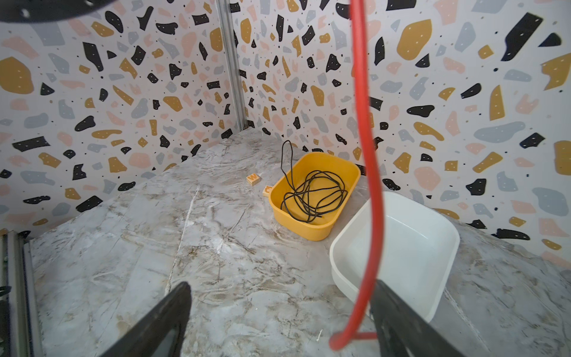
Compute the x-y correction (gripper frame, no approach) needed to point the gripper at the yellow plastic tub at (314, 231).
Right: 0.071 meters, down: 0.186 meters

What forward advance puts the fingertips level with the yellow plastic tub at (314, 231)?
0.251 meters

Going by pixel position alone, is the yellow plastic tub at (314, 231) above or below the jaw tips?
Above

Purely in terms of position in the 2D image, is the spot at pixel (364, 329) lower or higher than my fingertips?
Lower

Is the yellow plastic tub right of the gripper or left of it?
Right

